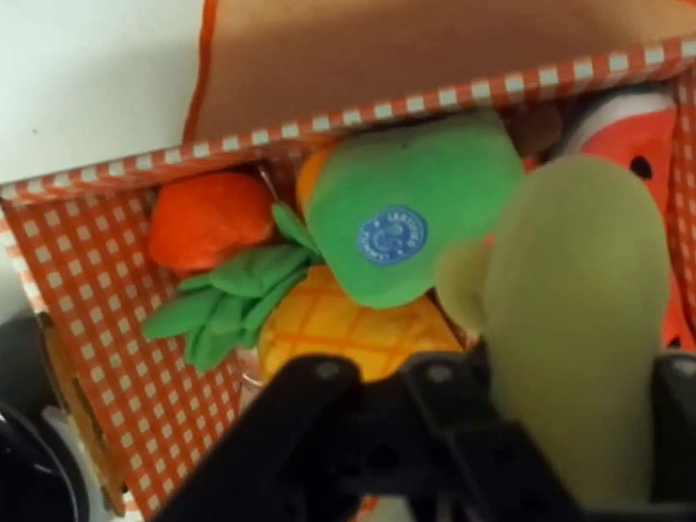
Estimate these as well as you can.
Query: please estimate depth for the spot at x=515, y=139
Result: 0.275 meters.
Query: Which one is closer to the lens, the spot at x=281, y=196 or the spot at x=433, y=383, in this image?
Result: The spot at x=433, y=383.
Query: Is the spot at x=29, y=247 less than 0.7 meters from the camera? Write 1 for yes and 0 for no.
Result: 1
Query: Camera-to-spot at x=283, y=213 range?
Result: 0.321 meters.
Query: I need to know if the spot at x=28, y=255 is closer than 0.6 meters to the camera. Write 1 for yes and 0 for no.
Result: 1
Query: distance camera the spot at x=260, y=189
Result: 0.331 meters.
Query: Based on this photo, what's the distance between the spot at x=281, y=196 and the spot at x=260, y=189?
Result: 0.012 meters.
